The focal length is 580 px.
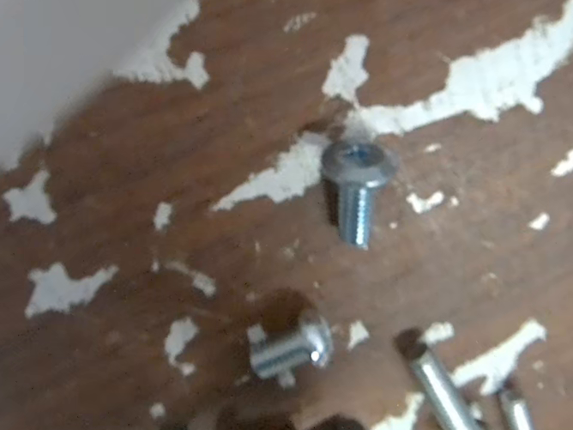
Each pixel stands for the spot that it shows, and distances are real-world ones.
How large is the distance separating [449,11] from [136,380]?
7.7 centimetres

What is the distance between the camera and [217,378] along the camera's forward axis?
4.18 inches

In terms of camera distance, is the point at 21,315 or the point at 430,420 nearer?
the point at 21,315

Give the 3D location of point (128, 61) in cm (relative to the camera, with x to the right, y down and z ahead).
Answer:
(-2.3, -2.1, 8.2)

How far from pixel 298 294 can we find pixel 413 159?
0.095 ft

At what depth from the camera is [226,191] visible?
0.09 m

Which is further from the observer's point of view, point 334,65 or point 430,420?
point 430,420

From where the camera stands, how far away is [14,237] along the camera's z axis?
0.294ft

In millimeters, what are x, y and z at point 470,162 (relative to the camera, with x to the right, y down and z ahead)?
(30, -9, 98)

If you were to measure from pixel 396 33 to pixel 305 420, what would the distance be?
68 mm

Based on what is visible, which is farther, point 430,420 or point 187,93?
point 430,420

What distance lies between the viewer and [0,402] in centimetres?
10.1

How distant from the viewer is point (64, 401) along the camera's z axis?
10.3cm

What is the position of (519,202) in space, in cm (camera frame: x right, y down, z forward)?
(4.0, -0.3, 10.3)

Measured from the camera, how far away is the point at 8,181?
0.09m

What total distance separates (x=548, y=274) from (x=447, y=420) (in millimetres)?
30

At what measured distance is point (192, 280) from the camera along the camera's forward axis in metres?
0.10

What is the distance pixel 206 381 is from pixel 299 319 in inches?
0.81

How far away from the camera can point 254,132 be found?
8.9 centimetres

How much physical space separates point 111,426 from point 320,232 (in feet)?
0.16

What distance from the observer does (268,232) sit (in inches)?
3.81
